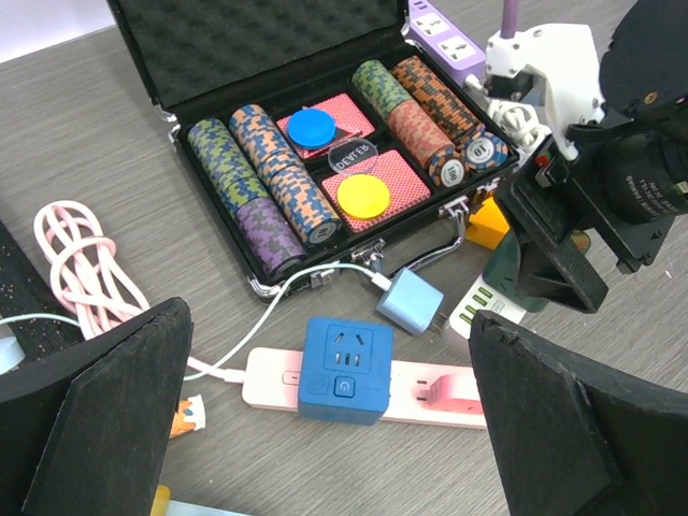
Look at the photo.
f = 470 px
If the gripper sweeps from the far left of the camera view to the far right, does it pass the pink power strip after or before passing its current position?
after

Turn this photo upside down. Is the gripper then to the right or left of the pink power strip?
right

